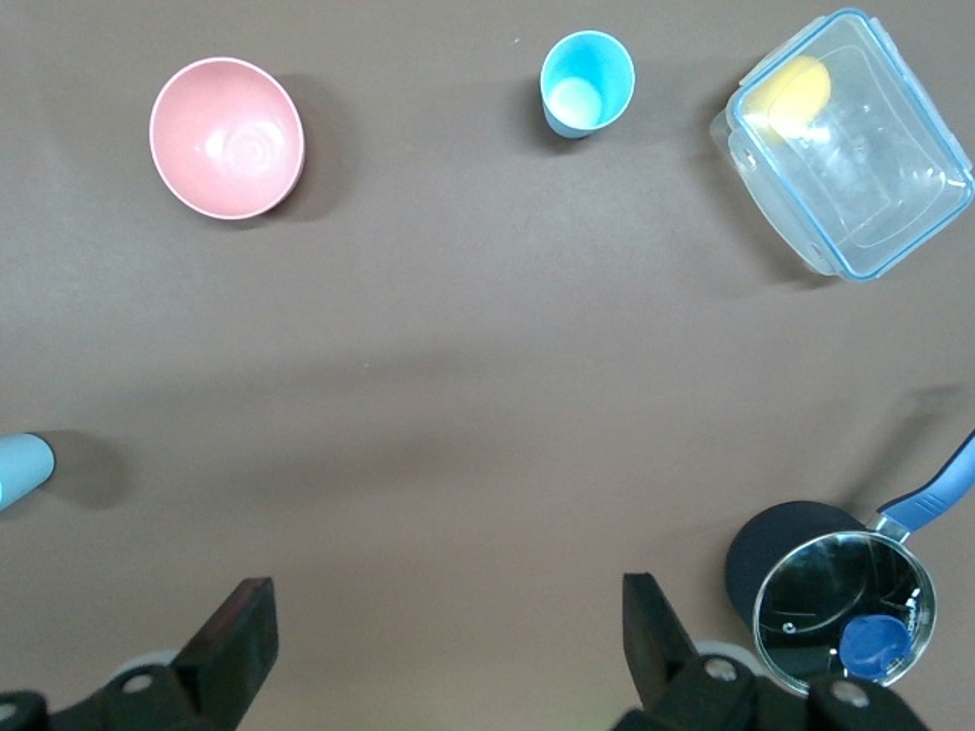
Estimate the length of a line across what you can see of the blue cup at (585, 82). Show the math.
True size ≈ 8.2 cm
Edges: (563, 38), (607, 125)
Size in the image = √((607 − 563)² + (125 − 38)²) = 97 px
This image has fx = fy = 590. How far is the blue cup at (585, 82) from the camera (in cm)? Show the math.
Depth = focal length × true size ÷ size in the image = 590 × 8.2 ÷ 97 = 49.9 cm
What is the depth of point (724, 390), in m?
0.603
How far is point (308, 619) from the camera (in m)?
0.651
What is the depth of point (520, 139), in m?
0.563
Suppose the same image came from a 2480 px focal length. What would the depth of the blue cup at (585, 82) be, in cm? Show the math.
Depth = focal length × true size ÷ size in the image = 2480 × 8.2 ÷ 97 = 209.6 cm
